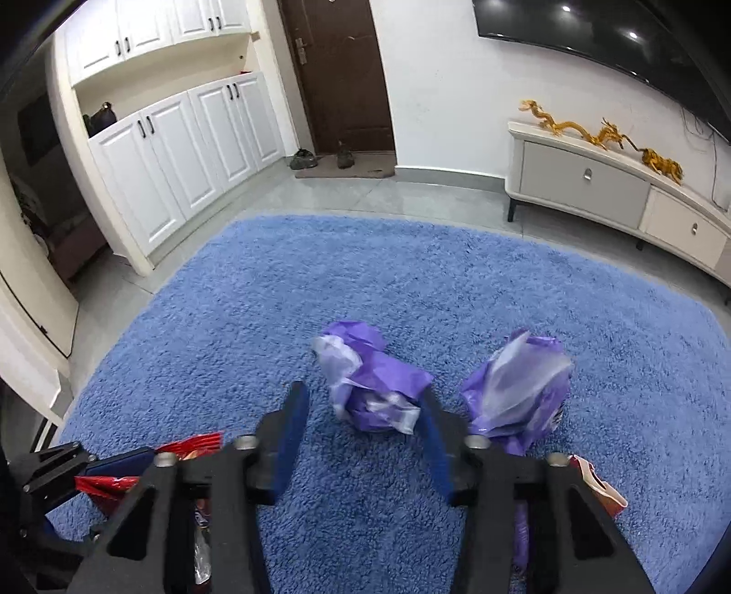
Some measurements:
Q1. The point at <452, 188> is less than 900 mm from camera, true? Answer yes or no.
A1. No

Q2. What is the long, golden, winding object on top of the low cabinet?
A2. A dragon-like ornament

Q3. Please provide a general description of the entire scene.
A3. The photo shows an indoor room in which crumpled wrappers lie on a blue carpet, with robotic gripper jaws in the foreground. White cabinets and a dark brown door stand in the background. On the right, a long low cabinet holds a golden dragon-like ornament beneath a dark wall-mounted screen.

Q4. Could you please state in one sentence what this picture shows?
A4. The picture shows robotic grippers above a blue carpet strewn with crumpled wrappers in a furnished room.

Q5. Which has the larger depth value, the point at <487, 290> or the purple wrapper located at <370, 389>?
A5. The point at <487, 290>

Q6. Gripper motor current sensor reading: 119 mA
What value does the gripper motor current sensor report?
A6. 119 mA

